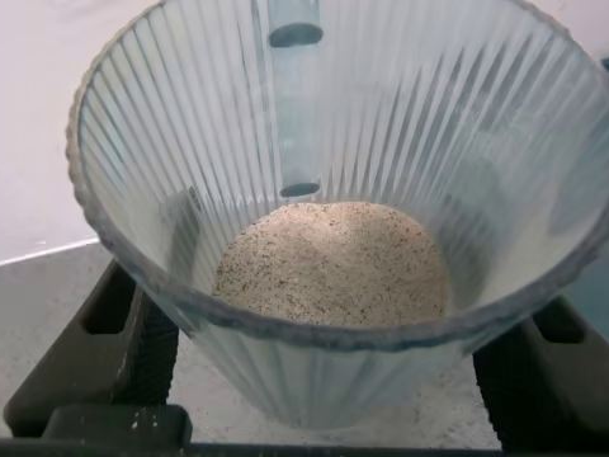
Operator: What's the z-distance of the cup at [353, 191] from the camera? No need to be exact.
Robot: 16 centimetres
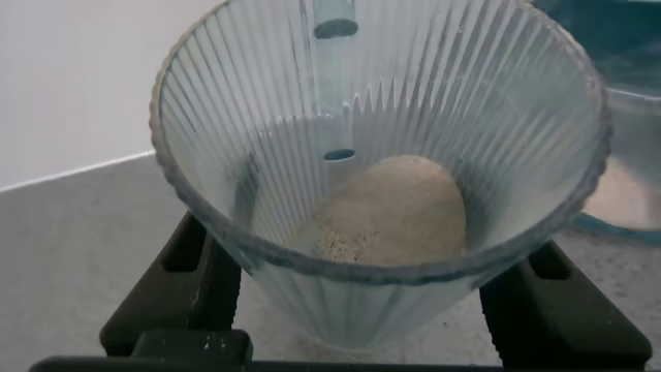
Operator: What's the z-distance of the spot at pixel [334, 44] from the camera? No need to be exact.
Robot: 12 centimetres
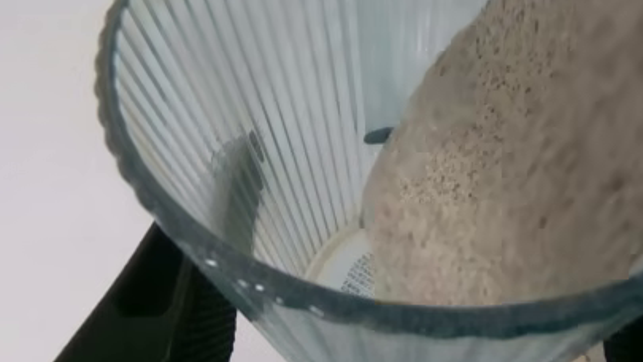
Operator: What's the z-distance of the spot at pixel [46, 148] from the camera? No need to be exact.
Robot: 34 centimetres
